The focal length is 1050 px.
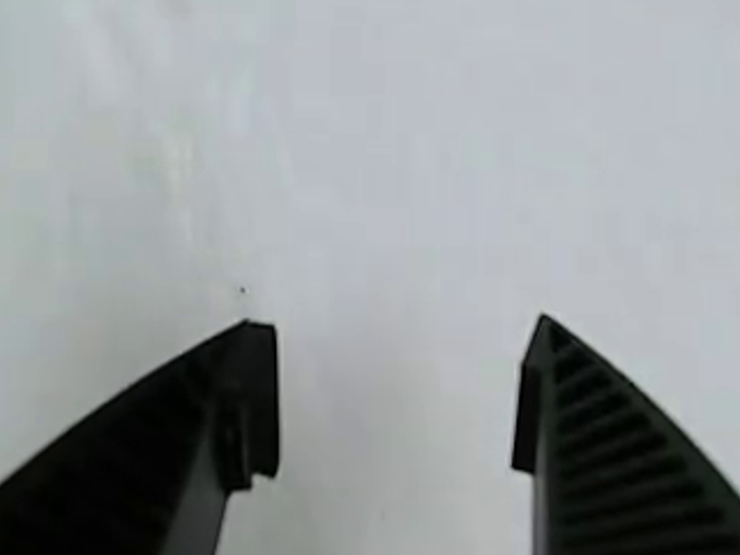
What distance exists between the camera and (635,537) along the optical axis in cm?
9.6

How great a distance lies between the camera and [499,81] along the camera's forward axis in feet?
0.706

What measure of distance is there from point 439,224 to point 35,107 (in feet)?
0.366

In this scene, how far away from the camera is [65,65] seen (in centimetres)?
25.6

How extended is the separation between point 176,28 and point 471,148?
0.080 meters

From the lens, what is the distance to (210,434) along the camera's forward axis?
115 millimetres

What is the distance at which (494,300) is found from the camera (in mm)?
213

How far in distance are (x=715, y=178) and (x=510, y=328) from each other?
0.048 meters

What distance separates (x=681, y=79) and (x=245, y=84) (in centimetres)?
9.4

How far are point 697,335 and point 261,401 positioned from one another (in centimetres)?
9.9

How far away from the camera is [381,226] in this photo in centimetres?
22.3

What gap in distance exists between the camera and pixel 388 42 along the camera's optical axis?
224mm

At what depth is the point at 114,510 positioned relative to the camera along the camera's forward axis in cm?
9.8

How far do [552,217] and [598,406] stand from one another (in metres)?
0.098

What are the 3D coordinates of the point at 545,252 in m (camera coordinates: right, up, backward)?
(0.035, 0.005, -0.210)

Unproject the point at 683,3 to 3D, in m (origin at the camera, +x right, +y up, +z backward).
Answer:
(0.060, 0.053, -0.202)

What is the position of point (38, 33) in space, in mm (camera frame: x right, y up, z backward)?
(-85, 62, -260)

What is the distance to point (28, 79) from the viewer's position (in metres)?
0.260
